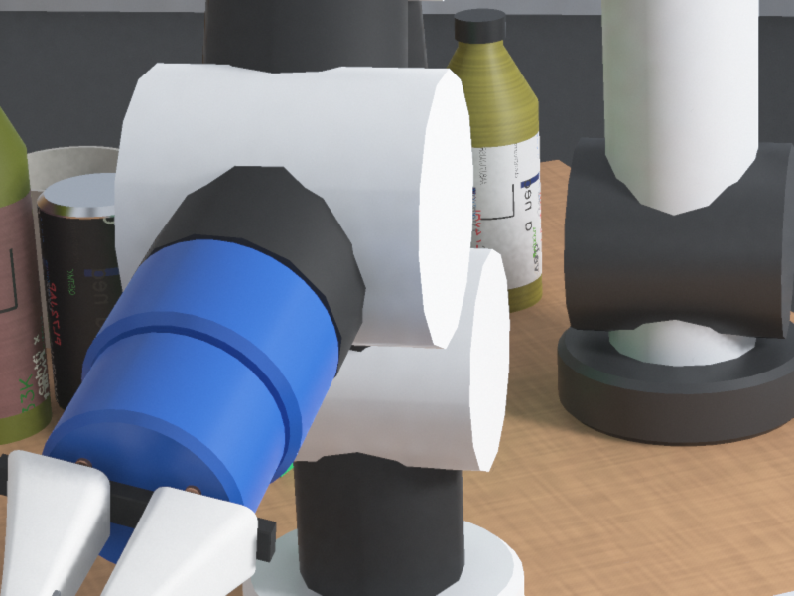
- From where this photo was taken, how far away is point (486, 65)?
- 147 cm
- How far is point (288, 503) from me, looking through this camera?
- 127 cm
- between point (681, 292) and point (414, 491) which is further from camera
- point (681, 292)
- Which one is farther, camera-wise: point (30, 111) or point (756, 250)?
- point (30, 111)
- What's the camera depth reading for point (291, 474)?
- 130 cm
